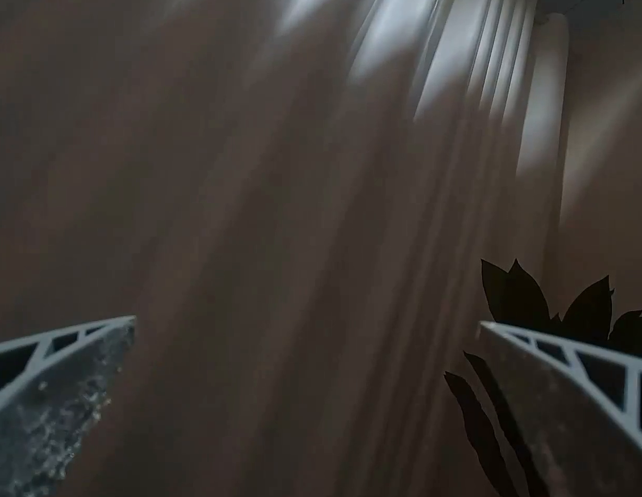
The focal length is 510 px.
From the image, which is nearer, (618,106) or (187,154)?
(187,154)

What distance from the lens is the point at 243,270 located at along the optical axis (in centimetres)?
94.2

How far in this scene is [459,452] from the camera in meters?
1.08

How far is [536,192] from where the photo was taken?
1.49 metres

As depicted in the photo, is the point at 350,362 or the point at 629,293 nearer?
the point at 350,362

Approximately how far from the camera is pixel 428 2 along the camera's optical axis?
1.45m

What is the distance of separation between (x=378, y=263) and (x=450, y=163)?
36.5 centimetres

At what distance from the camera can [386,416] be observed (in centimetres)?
100.3

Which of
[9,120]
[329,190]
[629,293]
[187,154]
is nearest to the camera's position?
[9,120]

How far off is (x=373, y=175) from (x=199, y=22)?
1.724 ft

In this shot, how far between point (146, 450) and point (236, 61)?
787 mm

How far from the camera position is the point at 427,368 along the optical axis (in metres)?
1.09

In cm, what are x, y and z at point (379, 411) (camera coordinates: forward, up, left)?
(99.6, -31.5, -11.2)

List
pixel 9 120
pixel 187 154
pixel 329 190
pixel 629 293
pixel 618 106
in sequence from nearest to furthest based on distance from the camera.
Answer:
pixel 9 120, pixel 187 154, pixel 329 190, pixel 629 293, pixel 618 106

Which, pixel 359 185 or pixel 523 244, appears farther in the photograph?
pixel 523 244

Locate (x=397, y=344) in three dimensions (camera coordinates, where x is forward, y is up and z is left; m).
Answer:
(1.052, -0.198, -0.155)

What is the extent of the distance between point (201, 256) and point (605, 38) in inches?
68.92

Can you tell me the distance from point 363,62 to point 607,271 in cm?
86.3

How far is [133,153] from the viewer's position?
0.91 meters

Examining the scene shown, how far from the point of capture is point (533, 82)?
1653 millimetres

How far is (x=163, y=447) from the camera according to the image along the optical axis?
0.79 meters

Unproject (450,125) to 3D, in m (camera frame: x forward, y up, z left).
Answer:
(1.327, 0.322, -0.346)

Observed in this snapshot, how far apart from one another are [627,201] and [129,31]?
1.37 metres
